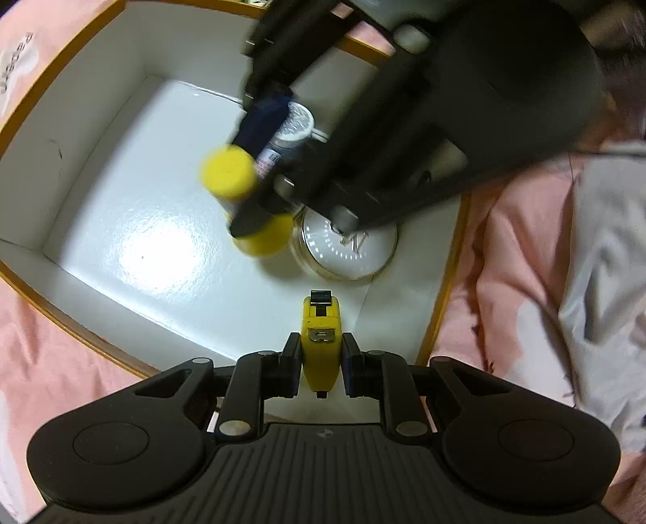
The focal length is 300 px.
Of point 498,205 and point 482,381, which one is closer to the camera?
point 482,381

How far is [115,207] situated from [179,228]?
65mm

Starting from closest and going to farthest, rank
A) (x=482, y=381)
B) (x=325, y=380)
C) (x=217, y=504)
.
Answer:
(x=217, y=504) < (x=482, y=381) < (x=325, y=380)

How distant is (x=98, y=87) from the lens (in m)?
0.161

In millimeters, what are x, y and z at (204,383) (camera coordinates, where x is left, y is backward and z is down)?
(36, -82, 35)

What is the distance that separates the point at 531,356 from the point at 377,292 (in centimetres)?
13.3

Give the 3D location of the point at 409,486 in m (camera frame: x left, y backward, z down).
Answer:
(-0.015, -0.041, 0.038)

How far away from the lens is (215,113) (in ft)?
0.750

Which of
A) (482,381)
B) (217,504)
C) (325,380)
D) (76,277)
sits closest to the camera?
(217,504)

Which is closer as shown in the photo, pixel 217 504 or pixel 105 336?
pixel 217 504

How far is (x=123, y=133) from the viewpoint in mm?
209

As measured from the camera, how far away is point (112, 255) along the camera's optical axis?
0.648 ft

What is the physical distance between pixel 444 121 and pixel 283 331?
190mm

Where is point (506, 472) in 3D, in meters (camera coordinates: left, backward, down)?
(-0.034, -0.039, 0.038)

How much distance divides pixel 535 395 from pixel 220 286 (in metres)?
0.202

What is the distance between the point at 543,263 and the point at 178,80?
351mm

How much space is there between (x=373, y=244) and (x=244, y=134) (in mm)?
132

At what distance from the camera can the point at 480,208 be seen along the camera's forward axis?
0.233 metres

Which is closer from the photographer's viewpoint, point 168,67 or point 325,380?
point 325,380

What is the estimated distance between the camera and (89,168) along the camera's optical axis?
198 millimetres

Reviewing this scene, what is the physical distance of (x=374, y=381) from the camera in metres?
0.100

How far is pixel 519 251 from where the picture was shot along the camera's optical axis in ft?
0.672

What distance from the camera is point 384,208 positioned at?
0.061 meters
